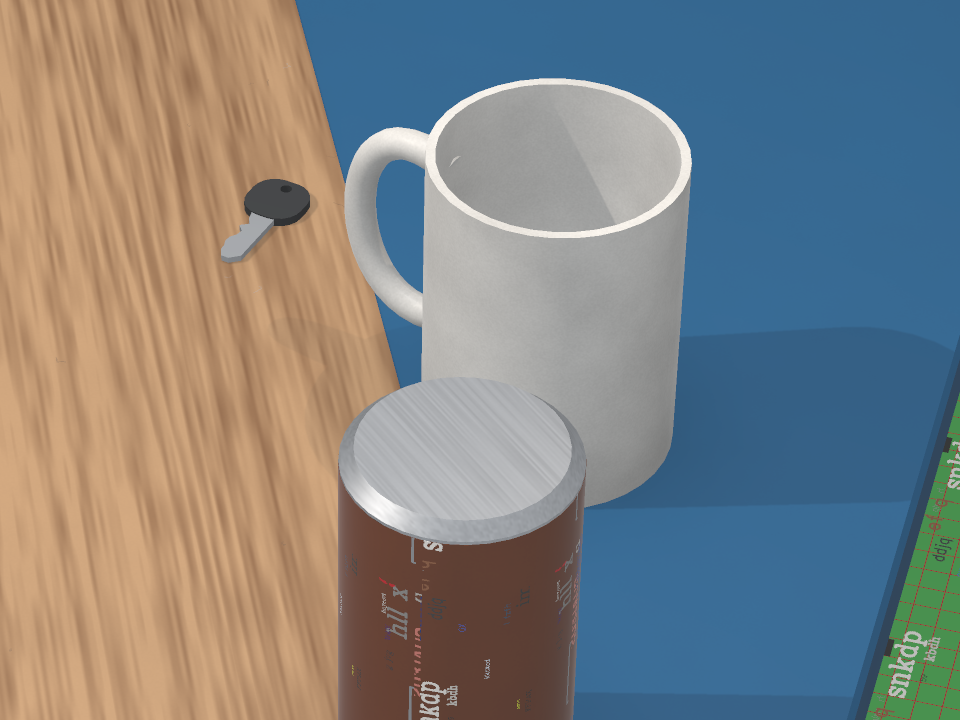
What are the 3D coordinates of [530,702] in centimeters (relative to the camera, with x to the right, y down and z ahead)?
(1.4, 9.3, 107.7)

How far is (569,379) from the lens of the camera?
118.5 cm

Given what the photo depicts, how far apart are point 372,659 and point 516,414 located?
0.077 m

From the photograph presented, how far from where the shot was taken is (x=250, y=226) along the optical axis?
1319mm

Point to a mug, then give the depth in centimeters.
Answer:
(547, 287), 116.2 centimeters

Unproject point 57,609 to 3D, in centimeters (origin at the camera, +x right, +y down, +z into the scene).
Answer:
(-12.5, 7.4, 117.9)

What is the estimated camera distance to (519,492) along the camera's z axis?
1.040 metres

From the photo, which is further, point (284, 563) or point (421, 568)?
point (284, 563)

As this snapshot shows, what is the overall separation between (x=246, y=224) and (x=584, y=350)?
18.3 centimetres

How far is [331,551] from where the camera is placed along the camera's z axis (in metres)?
1.201

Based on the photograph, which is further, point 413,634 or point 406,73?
point 406,73

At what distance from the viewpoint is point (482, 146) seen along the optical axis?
47.84 inches

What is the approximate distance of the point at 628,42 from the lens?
55.53 inches

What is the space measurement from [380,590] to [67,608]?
0.160 meters

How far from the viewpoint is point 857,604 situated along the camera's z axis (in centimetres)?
118.9

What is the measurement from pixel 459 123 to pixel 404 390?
0.502ft

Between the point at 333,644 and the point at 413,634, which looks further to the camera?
the point at 333,644

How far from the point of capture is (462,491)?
1.040m
